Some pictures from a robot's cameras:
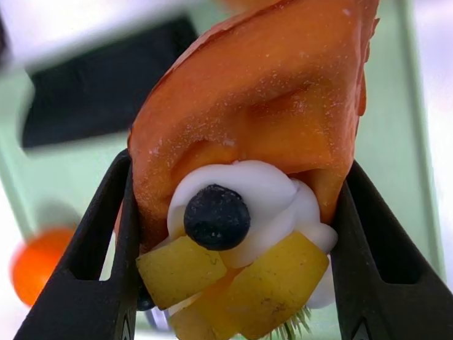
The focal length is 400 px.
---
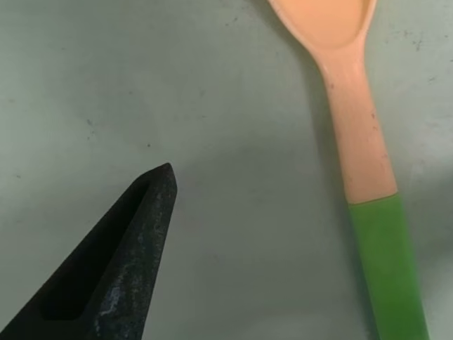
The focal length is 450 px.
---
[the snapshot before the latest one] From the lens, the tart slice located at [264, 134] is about 10 centimetres away.
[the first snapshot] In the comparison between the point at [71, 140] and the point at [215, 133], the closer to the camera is the point at [215, 133].
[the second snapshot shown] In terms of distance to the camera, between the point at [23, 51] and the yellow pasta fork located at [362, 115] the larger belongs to the point at [23, 51].
